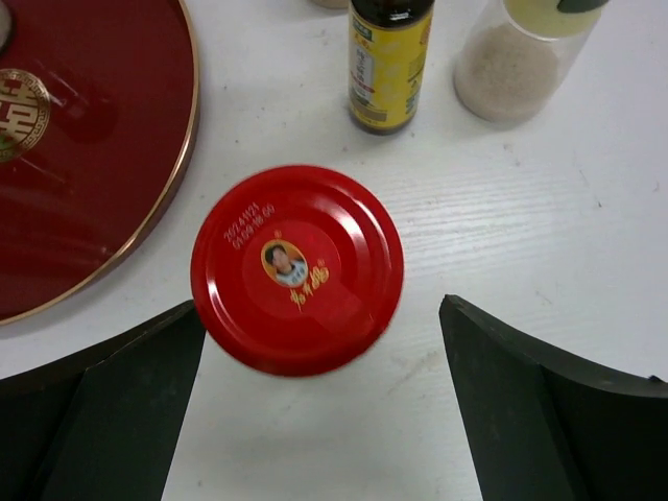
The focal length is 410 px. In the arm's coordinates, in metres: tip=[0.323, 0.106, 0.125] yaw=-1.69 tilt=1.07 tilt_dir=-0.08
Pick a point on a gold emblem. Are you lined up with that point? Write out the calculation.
Gold emblem: pixel (24, 94)
Where the gripper would land, going straight down: (322, 307)
Offset right in the image: about -0.223 m
Offset up in the image: about 0.161 m
Image right, in the arm's axes = (cos(yaw), sin(yaw)) = (cos(-1.69), sin(-1.69)) = (-0.119, -0.993)
Image up, in the arm's axes = (-sin(yaw), cos(yaw)) = (0.993, -0.119)
Move = offset right * image right + offset up * image up = -0.223 * (-0.119, -0.993) + 0.161 * (0.993, -0.119) = (0.186, 0.202) m
Goal = tip + move = (0.323, 0.106) + (0.186, 0.202) = (0.509, 0.308) m
Distance to move = sqrt(0.186^2 + 0.202^2) = 0.275 m
Lined up (within 0.02 m)? 0.275 >= 0.02, so no
